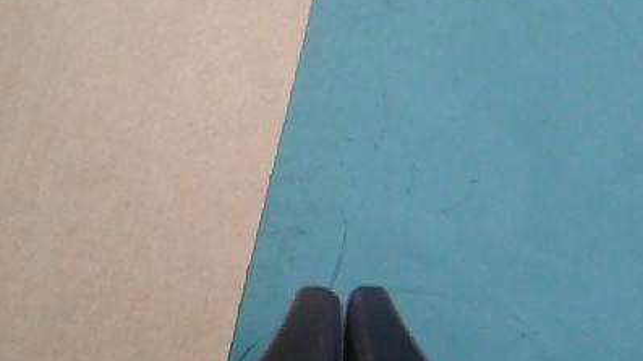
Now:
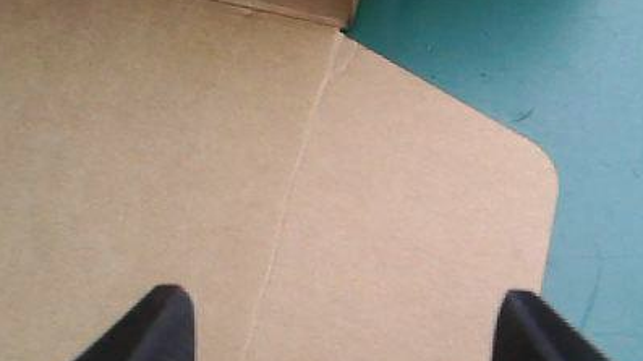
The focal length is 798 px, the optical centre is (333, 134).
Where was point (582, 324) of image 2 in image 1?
[332, 287]
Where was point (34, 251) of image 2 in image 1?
out of view
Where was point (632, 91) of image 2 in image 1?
[373, 71]
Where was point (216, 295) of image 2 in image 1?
out of view
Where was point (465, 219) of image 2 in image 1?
[224, 199]
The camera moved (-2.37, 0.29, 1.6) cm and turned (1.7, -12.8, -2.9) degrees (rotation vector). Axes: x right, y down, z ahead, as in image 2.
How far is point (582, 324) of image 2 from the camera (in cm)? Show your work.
Match in image 1: (332, 287)
Lens distortion: small
Without the rotation = (332, 287) rotated by (-1.7, 12.8, 2.9) degrees = (505, 320)
Parallax in x = 505 − 582 = -77 px
Pixels from centre = 505 − 333 = 172 px
Depth = (focal length × move right − pixels from centre × move ahead) ÷ parallax = (798 × (-2.37) − 172 × 1.6) ÷ (-77) = (-1891.26 − 275.2) ÷ (-77) = -2166.46 ÷ (-77) = 28.1 cm
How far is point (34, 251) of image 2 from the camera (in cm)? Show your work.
Match in image 1: out of view, so can't triangulate
Estimated depth ≈ 31.1 cm
